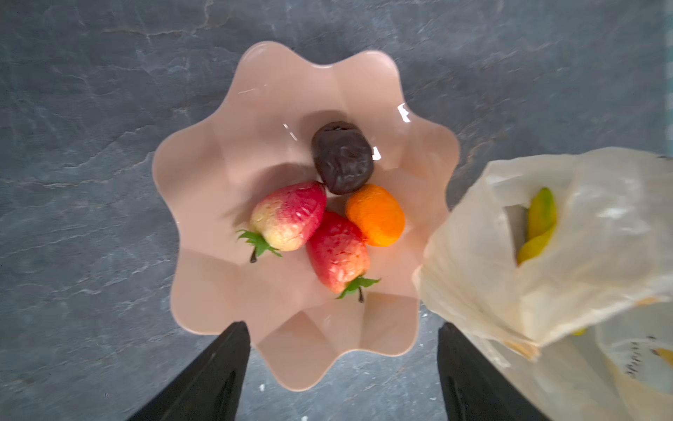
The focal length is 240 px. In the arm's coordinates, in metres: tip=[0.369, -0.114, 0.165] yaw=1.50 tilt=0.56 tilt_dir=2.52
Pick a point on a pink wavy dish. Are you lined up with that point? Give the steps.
Pink wavy dish: at (242, 154)
Spot straight below the gripper: (292, 260)
Offset right in the image ≈ -0.044 m
Offset up in the image ≈ 0.090 m
Image right, in the arm's axes = (cos(yaw), sin(yaw)) = (cos(1.50), sin(1.50)) = (0.071, 0.997)
Image up, in the arm's axes = (-sin(yaw), cos(yaw)) = (-0.997, 0.071)
Move = offset right × image right + offset up × image up = -0.044 × (0.071, 0.997) + 0.090 × (-0.997, 0.071) = (-0.093, -0.037) m
New position = tip + move = (0.369, -0.114) + (-0.093, -0.037) = (0.276, -0.151) m
Distance to move = √((-0.093)² + (-0.037)²) = 0.100 m
Lined up (within 0.02 m)? 0.100 ≥ 0.02, so no
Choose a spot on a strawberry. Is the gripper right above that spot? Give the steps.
Strawberry: at (286, 218)
Spot straight below the gripper: (292, 260)
Offset right in the image ≈ -0.011 m
Offset up in the image ≈ 0.041 m
Image right, in the arm's axes = (cos(yaw), sin(yaw)) = (cos(1.50), sin(1.50)) = (0.071, 0.997)
Image up, in the arm's axes = (-sin(yaw), cos(yaw)) = (-0.997, 0.071)
Move = offset right × image right + offset up × image up = -0.011 × (0.071, 0.997) + 0.041 × (-0.997, 0.071) = (-0.042, -0.008) m
New position = tip + move = (0.369, -0.114) + (-0.042, -0.008) = (0.327, -0.122) m
Distance to move = √((-0.042)² + (-0.008)²) = 0.043 m
Lined up (within 0.02 m)? 0.043 ≥ 0.02, so no
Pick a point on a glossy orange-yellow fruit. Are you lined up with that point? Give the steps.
Glossy orange-yellow fruit: at (375, 212)
Spot straight below the gripper: (292, 260)
Offset right in the image ≈ 0.065 m
Offset up in the image ≈ 0.044 m
Image right, in the arm's axes = (cos(yaw), sin(yaw)) = (cos(1.50), sin(1.50)) = (0.071, 0.997)
Image up, in the arm's axes = (-sin(yaw), cos(yaw)) = (-0.997, 0.071)
Move = offset right × image right + offset up × image up = 0.065 × (0.071, 0.997) + 0.044 × (-0.997, 0.071) = (-0.039, 0.068) m
New position = tip + move = (0.369, -0.114) + (-0.039, 0.068) = (0.330, -0.046) m
Distance to move = √((-0.039)² + 0.068²) = 0.078 m
Lined up (within 0.02 m)? 0.078 ≥ 0.02, so no
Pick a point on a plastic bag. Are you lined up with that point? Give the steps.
Plastic bag: at (601, 268)
Spot straight below the gripper: (292, 260)
Offset right in the image ≈ 0.121 m
Offset up in the image ≈ 0.022 m (measured parallel to the ground, though from here the point appears below the landing spot)
Image right, in the arm's axes = (cos(yaw), sin(yaw)) = (cos(1.50), sin(1.50)) = (0.071, 0.997)
Image up, in the arm's axes = (-sin(yaw), cos(yaw)) = (-0.997, 0.071)
Move = offset right × image right + offset up × image up = 0.121 × (0.071, 0.997) + 0.022 × (-0.997, 0.071) = (-0.013, 0.122) m
New position = tip + move = (0.369, -0.114) + (-0.013, 0.122) = (0.356, 0.008) m
Distance to move = √((-0.013)² + 0.122²) = 0.123 m
Lined up (within 0.02 m)? 0.123 ≥ 0.02, so no
